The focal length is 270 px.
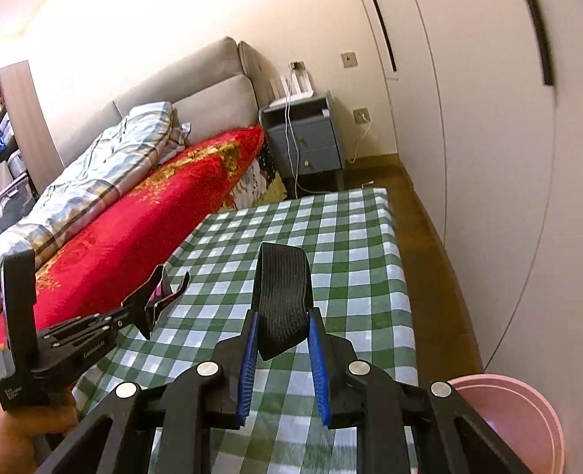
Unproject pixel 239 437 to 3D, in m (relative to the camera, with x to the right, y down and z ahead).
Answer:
(-0.054, 0.214, 0.229)

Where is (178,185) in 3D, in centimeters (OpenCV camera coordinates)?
(-32.3, -15.2, 72.0)

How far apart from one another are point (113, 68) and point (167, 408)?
218.7 cm

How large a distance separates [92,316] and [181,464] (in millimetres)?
255

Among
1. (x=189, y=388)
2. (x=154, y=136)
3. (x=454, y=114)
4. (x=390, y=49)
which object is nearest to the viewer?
(x=189, y=388)

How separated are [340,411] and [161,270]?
264 mm

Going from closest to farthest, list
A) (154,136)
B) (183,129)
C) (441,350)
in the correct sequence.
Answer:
(441,350), (154,136), (183,129)

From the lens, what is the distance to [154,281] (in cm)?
26.0

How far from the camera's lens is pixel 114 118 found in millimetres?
1384

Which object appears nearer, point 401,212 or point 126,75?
point 401,212

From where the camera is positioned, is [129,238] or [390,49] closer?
[129,238]

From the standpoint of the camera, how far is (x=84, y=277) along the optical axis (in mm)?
395

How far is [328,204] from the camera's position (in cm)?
62.0

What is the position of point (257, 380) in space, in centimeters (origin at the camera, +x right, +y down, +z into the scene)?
(-4.0, 17.1, 29.0)

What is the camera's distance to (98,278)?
41.1 centimetres

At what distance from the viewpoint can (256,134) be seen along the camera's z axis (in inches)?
46.63

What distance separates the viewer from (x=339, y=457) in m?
0.19

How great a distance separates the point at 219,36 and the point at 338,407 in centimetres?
177.4

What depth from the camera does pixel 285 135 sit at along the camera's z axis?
1.23 m

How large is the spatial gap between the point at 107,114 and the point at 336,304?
6.199 ft

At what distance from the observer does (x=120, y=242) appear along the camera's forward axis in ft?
1.63

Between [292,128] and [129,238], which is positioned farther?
[292,128]

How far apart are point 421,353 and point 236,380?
25.59 inches
